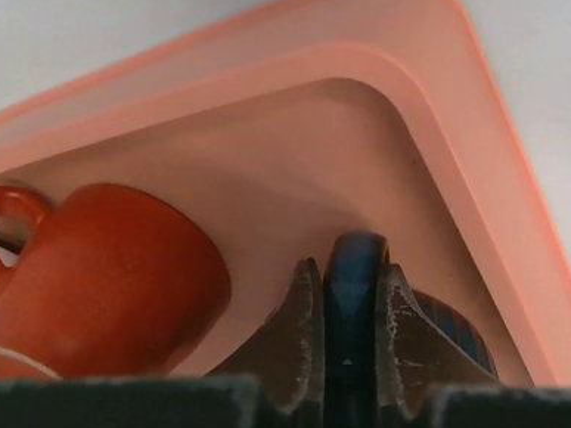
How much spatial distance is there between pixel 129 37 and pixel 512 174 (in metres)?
0.12

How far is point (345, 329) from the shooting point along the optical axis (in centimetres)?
9.7

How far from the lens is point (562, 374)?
0.493 feet

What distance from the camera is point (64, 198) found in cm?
20.4

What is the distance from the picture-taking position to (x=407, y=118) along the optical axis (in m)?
0.12

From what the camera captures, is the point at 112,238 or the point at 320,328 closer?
the point at 320,328

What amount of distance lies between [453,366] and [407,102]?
5.6 centimetres

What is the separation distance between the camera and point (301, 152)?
0.519ft

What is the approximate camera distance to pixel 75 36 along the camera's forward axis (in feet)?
0.59

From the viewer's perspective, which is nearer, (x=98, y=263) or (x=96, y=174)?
(x=98, y=263)

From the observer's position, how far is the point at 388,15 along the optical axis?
0.12 meters

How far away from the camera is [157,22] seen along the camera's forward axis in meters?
0.17

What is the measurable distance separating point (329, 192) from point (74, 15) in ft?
0.30

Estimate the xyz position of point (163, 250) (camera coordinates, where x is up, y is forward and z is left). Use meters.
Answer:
(-0.011, 0.180, 0.037)

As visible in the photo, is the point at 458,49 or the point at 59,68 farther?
the point at 59,68

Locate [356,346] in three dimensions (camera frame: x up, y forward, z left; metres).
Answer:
(-0.021, 0.091, -0.011)

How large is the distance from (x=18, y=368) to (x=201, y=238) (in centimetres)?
6.1

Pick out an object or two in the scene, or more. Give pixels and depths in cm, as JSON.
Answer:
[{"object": "orange-red mug", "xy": [93, 281], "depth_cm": 16.8}, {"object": "blue mug", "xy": [356, 267], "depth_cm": 12.8}, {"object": "pink tray", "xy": [506, 216], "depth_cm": 13.3}]
